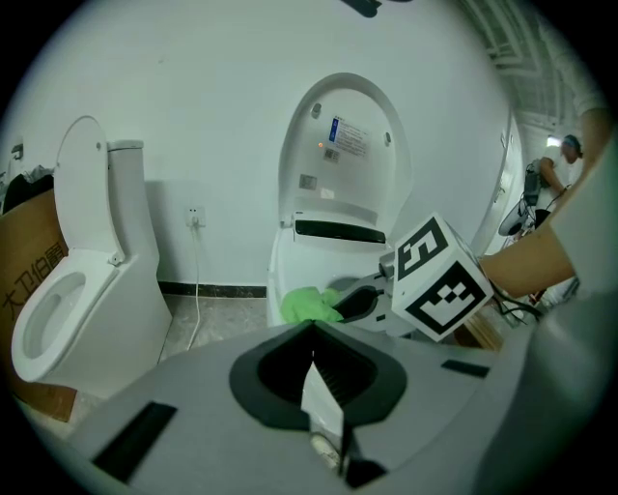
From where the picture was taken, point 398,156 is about 417 millimetres away.
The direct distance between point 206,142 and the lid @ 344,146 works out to 454 millimetres.
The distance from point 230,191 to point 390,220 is 582 millimetres.
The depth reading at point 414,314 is 88 millimetres.
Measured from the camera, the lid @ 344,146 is 388 millimetres away.
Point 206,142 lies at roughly 363 millimetres from the camera.
